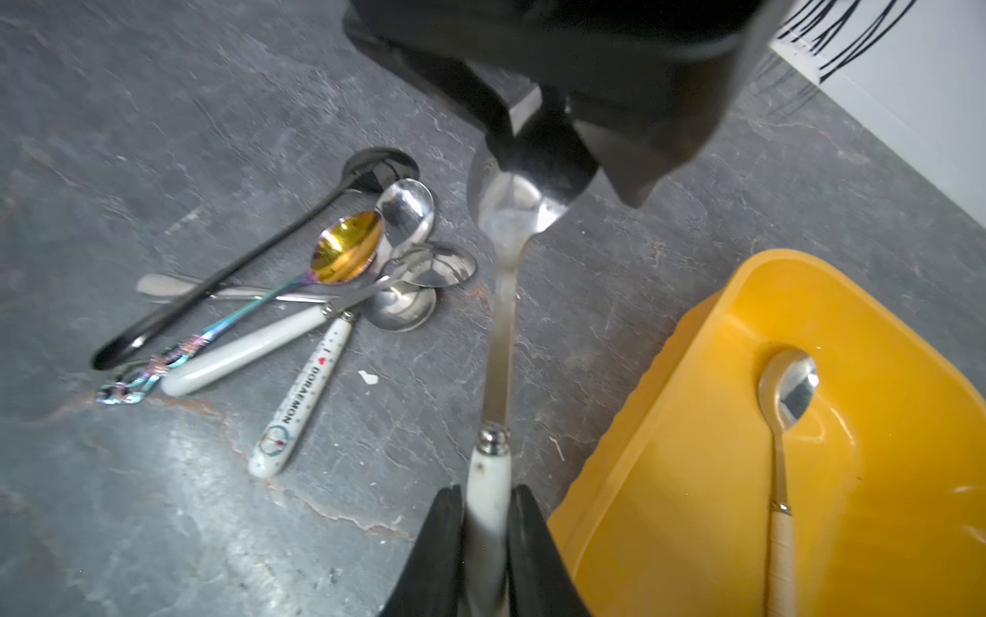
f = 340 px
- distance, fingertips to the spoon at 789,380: 23 cm
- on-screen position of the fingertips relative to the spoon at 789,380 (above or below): below
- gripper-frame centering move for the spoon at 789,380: right: 19 cm; down: 5 cm
